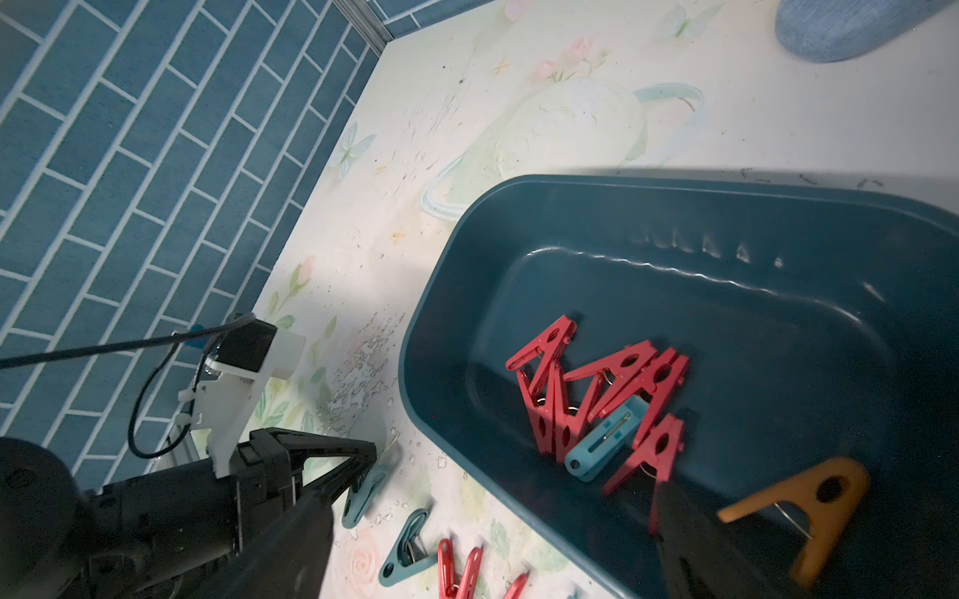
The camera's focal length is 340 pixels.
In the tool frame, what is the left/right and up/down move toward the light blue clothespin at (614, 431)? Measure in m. 0.072m right, then 0.053m down.
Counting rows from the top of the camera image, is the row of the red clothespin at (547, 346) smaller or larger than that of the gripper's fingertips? Smaller.
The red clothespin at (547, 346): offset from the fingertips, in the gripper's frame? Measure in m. 0.043m right, then 0.037m down, then 0.136m forward.
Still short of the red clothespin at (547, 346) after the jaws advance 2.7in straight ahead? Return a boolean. True
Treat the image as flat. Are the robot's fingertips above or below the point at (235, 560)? Above.
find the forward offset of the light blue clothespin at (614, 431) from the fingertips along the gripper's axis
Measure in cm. 7.9cm.
